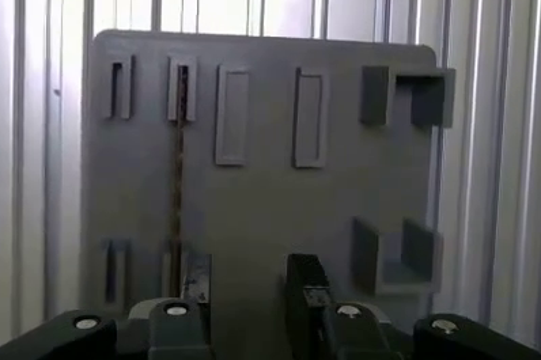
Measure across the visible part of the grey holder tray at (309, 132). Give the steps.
Real span ≈ 20.6 cm
Opposite edges: (84, 203), (422, 220)
Span in the image = √((422 − 84)² + (220 − 203)²) = 338 px
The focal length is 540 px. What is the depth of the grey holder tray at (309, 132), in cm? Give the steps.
Depth = focal length × real span / span in the image = 540 × 20.6 / 338 = 32.9 cm
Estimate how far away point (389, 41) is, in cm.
33.0
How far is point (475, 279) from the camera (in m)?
0.344
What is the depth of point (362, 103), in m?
0.320
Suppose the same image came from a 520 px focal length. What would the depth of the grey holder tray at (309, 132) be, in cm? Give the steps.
Depth = focal length × real span / span in the image = 520 × 20.6 / 338 = 31.7 cm
